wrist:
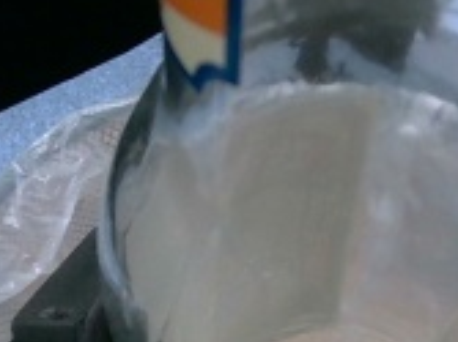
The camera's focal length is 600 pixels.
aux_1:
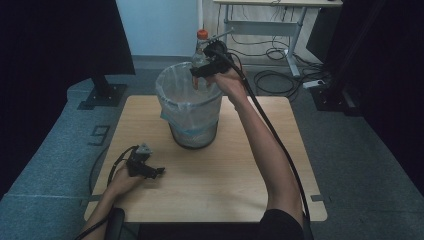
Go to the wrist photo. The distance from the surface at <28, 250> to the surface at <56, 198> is 2 centimetres.
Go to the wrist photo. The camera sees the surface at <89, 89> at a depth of 159 centimetres.
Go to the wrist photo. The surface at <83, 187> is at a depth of 24 centimetres.
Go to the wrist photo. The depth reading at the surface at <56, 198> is 23 centimetres.
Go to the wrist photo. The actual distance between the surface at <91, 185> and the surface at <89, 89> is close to 140 centimetres.
